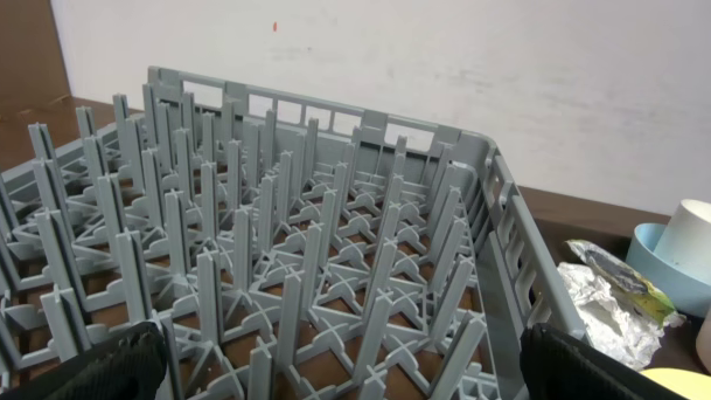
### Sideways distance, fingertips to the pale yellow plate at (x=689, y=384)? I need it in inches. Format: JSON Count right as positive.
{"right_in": 10.6}

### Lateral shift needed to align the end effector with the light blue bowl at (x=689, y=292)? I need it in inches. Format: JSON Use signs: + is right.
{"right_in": 13.7}

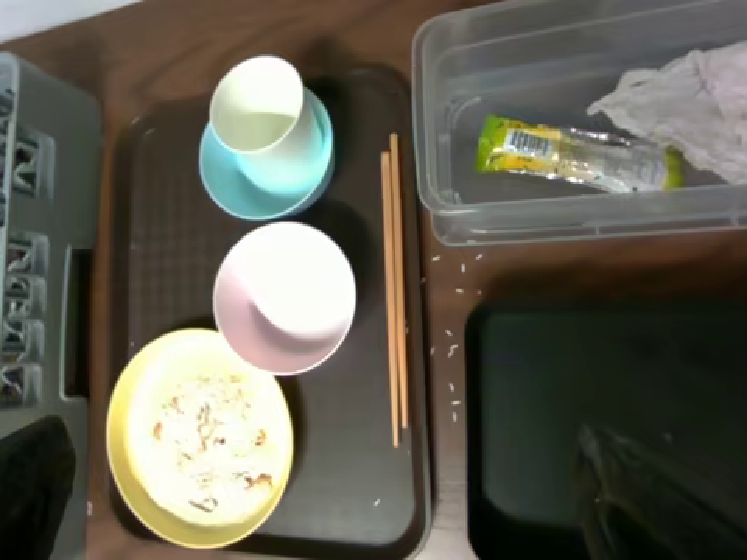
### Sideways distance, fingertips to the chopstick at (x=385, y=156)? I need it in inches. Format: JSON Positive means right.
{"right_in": 2.2}

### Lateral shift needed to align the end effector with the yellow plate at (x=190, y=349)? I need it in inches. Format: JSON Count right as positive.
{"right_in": -4.6}

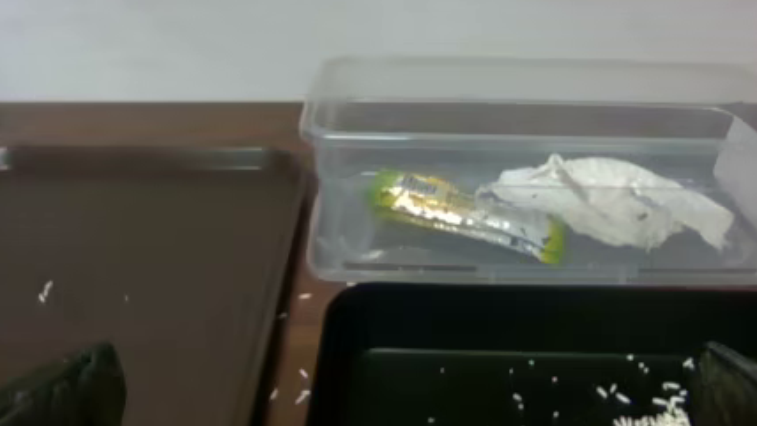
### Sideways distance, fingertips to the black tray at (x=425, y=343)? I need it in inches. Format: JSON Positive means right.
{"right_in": 0.5}

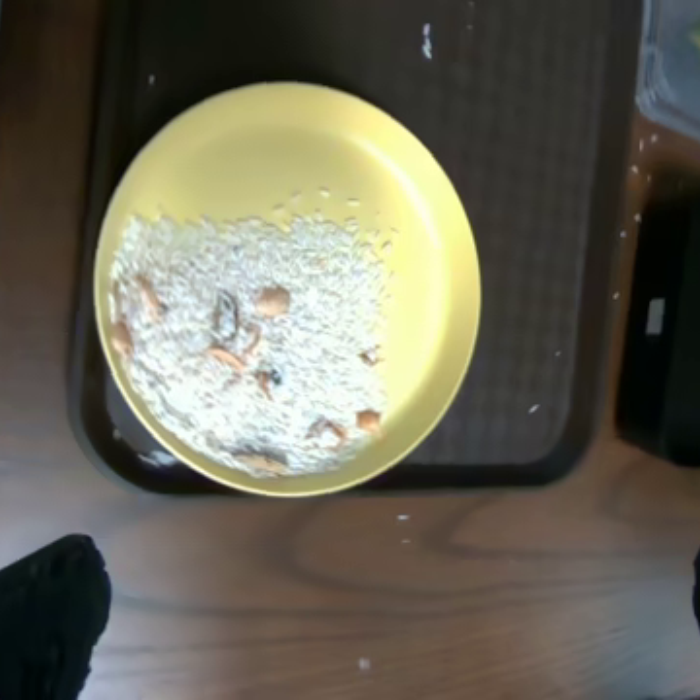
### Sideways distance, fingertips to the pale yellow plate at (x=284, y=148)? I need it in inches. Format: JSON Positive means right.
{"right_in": -2.0}

